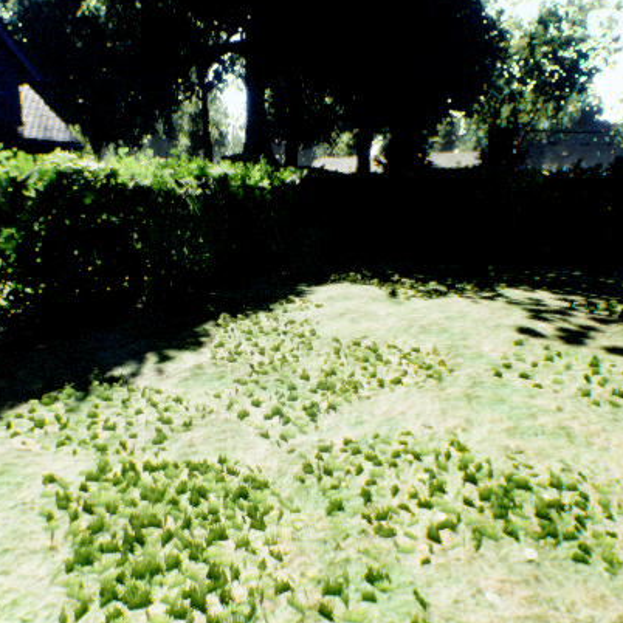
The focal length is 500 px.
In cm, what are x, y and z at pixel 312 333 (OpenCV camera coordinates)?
(-3, 31, 659)

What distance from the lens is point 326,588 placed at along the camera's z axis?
8.13ft

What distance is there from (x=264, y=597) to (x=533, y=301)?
795 centimetres

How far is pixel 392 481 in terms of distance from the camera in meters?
3.70

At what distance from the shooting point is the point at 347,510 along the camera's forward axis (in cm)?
333

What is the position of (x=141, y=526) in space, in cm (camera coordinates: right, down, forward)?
(-101, 127, 280)

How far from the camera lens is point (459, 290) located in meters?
9.91

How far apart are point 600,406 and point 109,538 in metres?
4.62

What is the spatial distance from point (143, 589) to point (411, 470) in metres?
2.16

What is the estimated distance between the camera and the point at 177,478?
3.49 metres

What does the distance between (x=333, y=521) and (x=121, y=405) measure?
93.4 inches

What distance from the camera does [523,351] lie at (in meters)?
6.64

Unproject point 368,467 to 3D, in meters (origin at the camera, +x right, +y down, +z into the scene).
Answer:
(0.41, 1.20, 3.91)

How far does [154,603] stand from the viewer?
2.24 meters

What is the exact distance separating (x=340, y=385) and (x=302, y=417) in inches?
33.2

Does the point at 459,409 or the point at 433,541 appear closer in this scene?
the point at 433,541

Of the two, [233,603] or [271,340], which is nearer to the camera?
[233,603]

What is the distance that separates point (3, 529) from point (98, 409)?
171cm

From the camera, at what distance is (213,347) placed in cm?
606

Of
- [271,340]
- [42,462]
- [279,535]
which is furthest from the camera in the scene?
[271,340]

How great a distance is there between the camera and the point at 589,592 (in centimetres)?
278

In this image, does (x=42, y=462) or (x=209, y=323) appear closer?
(x=42, y=462)

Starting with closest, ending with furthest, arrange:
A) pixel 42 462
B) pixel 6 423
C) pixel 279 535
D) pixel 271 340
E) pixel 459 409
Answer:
pixel 279 535 < pixel 42 462 < pixel 6 423 < pixel 459 409 < pixel 271 340
